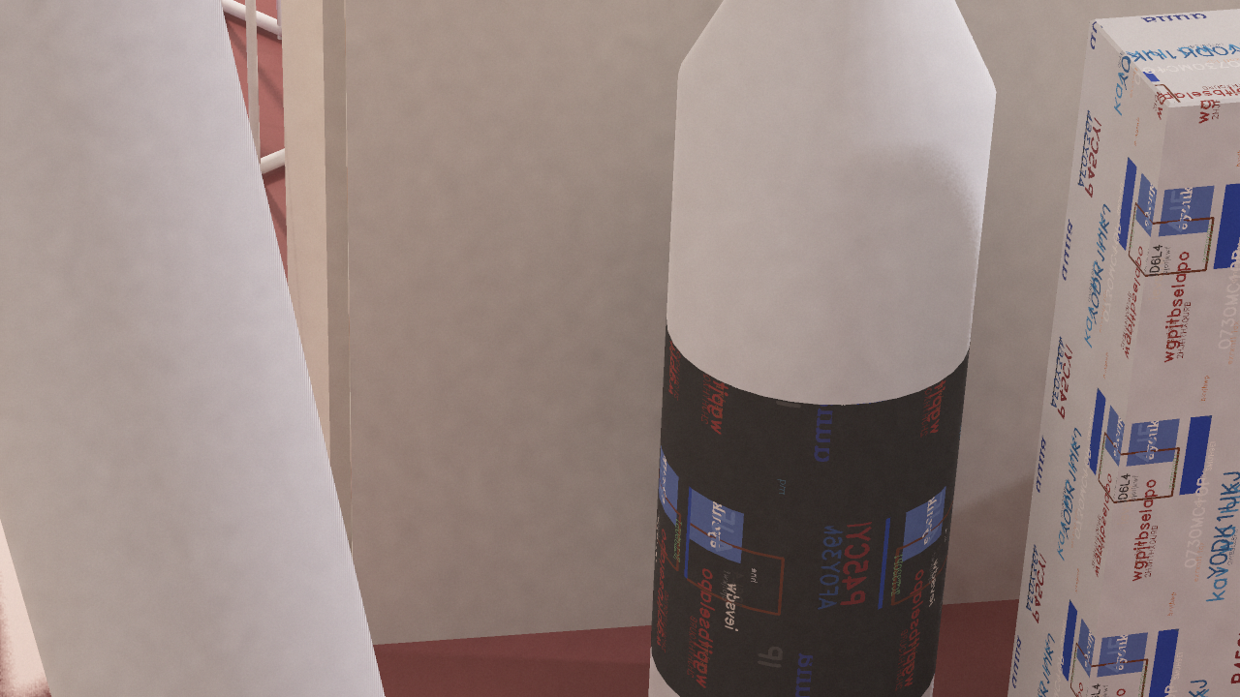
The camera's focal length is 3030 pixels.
Prompt: Which object, the point at (858, 680) or the point at (1171, 167), has more distance to the camera?
Response: the point at (858, 680)

Prompt: Which object, the point at (1174, 230) or the point at (655, 420), has more distance to the camera?
Response: the point at (655, 420)

Prompt: What is the distance between the point at (858, 680) and the point at (572, 147), measured point to point?
Response: 182 mm

Prompt: Is the camera more than 2200 mm away from the point at (572, 147)? Write 1 for yes and 0 for no.
Response: 0

Prompt: How far does the point at (916, 583) lie from the point of view of this shot?
Response: 885 mm

